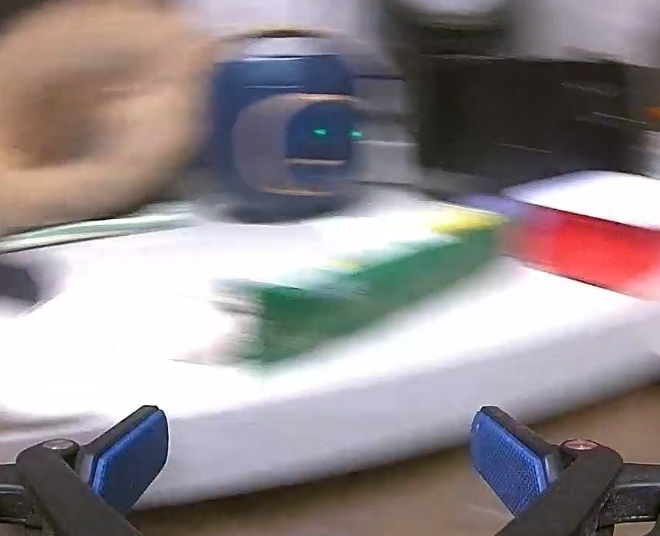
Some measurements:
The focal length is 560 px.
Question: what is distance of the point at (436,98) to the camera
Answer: 60.2 cm

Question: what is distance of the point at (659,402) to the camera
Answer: 36.0 cm

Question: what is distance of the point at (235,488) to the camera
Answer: 28.5 cm

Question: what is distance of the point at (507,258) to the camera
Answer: 42.9 cm

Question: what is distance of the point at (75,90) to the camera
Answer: 68.1 cm

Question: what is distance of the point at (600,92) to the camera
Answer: 50.8 cm

